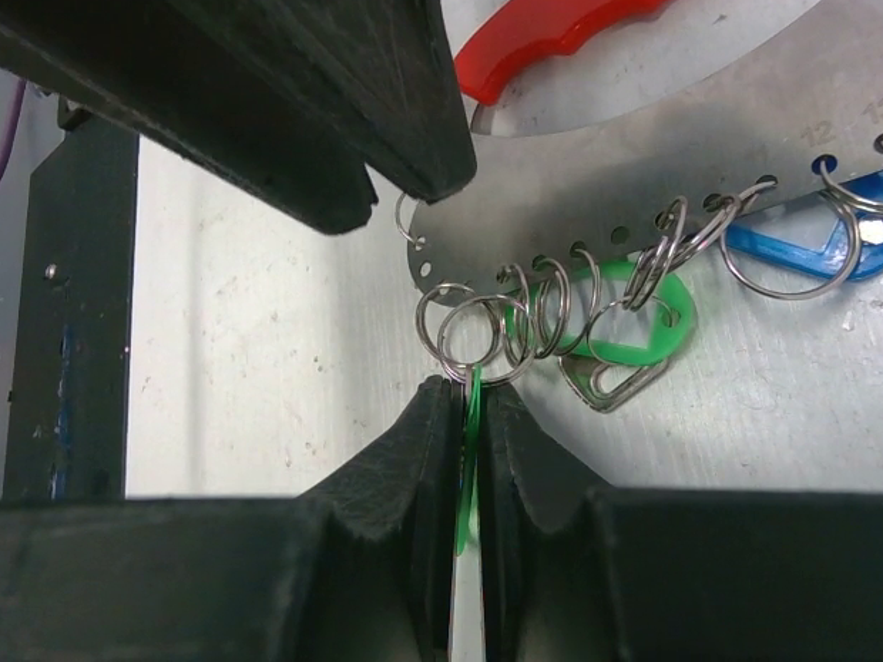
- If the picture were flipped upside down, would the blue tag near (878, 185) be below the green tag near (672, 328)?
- Yes.
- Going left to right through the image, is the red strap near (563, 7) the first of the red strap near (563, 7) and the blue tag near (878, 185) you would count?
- Yes.
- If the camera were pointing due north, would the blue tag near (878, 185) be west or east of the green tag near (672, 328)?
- East.
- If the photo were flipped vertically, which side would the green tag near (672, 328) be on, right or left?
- Right.
